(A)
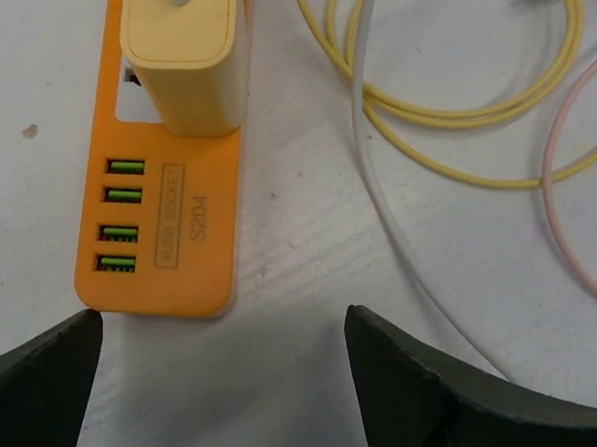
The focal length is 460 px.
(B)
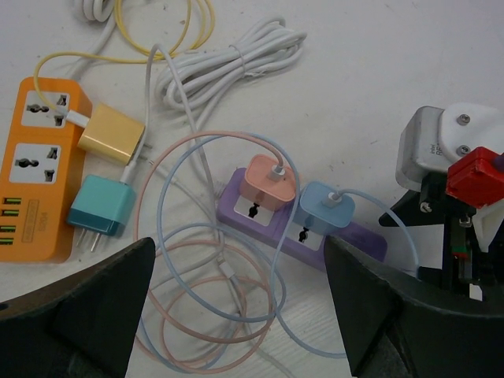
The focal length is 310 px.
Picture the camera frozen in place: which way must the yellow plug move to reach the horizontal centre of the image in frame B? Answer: right
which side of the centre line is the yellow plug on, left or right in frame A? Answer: left
